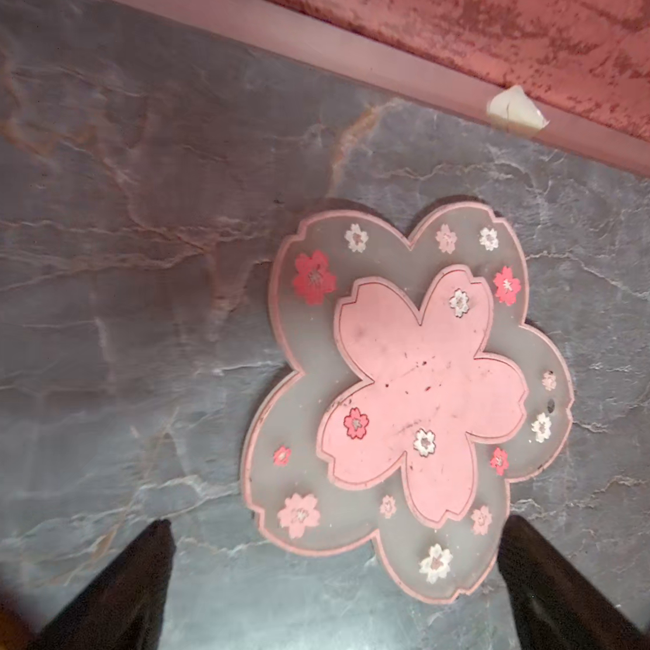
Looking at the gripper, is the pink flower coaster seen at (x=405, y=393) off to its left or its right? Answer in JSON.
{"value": "right"}
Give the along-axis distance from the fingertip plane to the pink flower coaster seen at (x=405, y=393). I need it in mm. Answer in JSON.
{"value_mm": 68}
